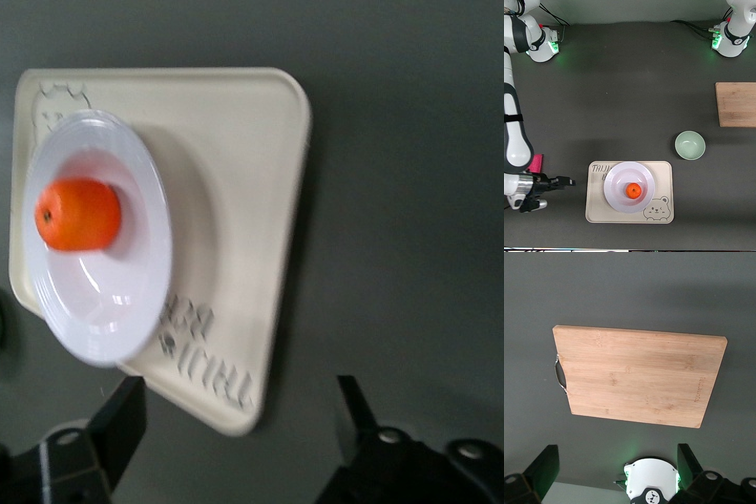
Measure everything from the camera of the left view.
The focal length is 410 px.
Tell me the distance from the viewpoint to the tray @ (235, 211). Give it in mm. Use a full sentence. The tray @ (235, 211) appears at a camera distance of 302 millimeters.
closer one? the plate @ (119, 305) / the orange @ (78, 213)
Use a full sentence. Comparing how far the plate @ (119, 305) and the orange @ (78, 213) are from the camera, the nearer is the orange.
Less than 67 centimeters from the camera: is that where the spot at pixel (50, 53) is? yes
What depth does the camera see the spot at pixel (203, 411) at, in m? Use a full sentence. The spot at pixel (203, 411) has a depth from the camera of 0.325 meters.
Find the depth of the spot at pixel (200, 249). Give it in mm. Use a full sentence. The estimated depth of the spot at pixel (200, 249) from the camera is 325 millimeters.
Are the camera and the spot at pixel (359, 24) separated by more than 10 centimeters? yes
